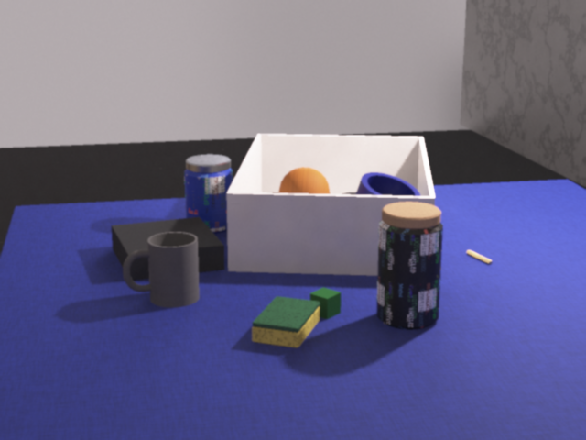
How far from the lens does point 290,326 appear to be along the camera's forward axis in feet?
4.010

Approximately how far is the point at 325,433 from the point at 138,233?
23.81 inches

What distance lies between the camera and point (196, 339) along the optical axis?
125.2 cm

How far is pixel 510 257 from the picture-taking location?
1.547 meters

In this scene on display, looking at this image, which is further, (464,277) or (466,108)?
(466,108)

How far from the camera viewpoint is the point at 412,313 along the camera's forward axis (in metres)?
1.267

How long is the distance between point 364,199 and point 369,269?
0.349 feet

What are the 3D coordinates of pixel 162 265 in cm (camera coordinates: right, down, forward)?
(-17.4, 6.0, 133.5)

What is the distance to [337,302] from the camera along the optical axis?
1.323m

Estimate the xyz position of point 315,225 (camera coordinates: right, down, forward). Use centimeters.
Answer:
(3.3, 0.7, 145.4)

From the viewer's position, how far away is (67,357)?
1203 mm

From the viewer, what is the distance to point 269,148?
1.831m

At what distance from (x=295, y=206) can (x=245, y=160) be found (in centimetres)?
22.0

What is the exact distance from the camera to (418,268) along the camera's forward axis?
1.250 m

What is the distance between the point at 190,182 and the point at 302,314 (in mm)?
454

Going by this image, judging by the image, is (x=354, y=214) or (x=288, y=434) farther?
(x=354, y=214)

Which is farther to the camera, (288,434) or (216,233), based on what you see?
(216,233)
